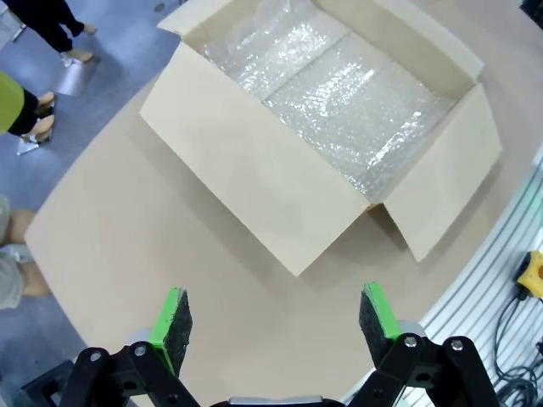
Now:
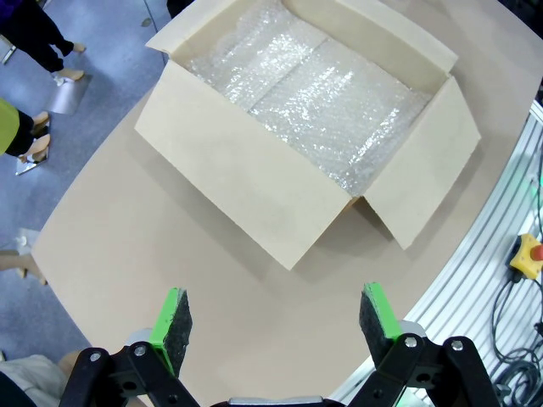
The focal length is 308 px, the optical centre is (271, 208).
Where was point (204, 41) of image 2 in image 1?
[220, 26]
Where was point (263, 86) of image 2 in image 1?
[279, 77]
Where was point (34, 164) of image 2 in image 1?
[36, 144]
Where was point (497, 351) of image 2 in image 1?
[497, 368]
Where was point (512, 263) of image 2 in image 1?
[519, 280]
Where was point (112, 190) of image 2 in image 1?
[111, 177]
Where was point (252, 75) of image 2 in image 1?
[268, 65]
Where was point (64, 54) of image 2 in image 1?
[74, 35]
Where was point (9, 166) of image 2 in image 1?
[11, 145]
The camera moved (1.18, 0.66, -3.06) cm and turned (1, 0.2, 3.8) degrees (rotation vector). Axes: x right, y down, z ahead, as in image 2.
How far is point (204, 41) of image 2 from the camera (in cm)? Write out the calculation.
Match in image 1: (220, 26)
Lens distortion: too large to triangulate
Estimated depth ≈ 46.4 cm
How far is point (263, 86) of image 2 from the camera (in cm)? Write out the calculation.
Match in image 1: (279, 77)
Lens distortion: too large to triangulate
Estimated depth ≈ 49.7 cm
